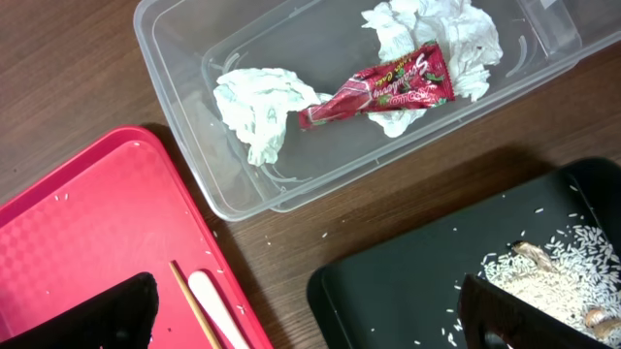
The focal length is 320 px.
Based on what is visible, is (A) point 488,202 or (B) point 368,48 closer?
(A) point 488,202

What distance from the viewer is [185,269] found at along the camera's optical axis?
0.330m

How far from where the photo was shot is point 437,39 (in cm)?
27.9

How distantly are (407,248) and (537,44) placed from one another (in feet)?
0.731

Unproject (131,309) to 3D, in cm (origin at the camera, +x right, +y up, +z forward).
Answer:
(-4.6, -3.6, 8.2)

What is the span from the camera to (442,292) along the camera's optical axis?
0.290m

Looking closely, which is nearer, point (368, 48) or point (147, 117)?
point (368, 48)

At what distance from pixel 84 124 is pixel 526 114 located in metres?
0.461

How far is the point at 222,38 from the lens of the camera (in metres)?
0.323

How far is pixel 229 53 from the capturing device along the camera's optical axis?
0.328 meters

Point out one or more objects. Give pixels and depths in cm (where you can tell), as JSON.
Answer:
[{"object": "clear tub", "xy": [175, 39]}, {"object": "red wrapper", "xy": [377, 89], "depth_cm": 27.6}, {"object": "black tray", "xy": [408, 290], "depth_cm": 29.5}]

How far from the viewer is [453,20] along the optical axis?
0.903 ft

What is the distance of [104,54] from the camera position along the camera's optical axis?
1.171ft

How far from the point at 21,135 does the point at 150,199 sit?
0.187 m

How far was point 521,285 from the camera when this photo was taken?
0.912 ft

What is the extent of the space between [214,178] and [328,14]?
20.5 centimetres

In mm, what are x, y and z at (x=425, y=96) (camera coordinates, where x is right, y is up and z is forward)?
(100, 66, 267)
